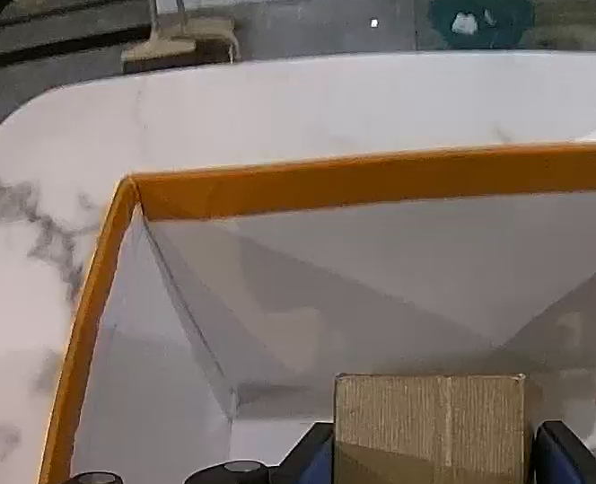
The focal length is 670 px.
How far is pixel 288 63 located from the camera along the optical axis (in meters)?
0.405

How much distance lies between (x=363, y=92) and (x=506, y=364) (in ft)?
0.646

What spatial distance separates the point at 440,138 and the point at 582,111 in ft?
0.270

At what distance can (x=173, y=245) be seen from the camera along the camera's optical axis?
0.191 metres

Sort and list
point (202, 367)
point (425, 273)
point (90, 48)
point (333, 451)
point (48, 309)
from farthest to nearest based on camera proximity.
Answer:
point (90, 48) → point (48, 309) → point (202, 367) → point (425, 273) → point (333, 451)

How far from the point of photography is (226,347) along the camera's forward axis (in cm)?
22.5

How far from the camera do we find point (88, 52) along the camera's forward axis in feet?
6.383

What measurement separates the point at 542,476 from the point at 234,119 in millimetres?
293

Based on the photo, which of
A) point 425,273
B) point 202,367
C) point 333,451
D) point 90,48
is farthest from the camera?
point 90,48

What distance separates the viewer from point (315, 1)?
1.803 meters

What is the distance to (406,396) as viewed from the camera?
5.25 inches

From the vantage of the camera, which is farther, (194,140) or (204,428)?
(194,140)

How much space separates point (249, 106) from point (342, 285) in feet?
0.680

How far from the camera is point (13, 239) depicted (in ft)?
1.134

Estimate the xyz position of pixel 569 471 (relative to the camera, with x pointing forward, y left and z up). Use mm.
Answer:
(105, -46, -40)

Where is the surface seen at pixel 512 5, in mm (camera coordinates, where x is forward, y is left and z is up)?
(1621, -537, 629)

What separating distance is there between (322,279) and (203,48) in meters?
1.595

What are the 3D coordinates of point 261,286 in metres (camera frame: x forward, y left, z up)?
(0.202, 0.011, -0.013)

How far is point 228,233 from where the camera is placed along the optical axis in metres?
0.186

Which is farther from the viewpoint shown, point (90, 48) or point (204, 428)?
point (90, 48)

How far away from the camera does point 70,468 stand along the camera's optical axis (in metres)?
0.134

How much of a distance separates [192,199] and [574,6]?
1.738 metres

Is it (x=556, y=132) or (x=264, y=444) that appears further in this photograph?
(x=556, y=132)
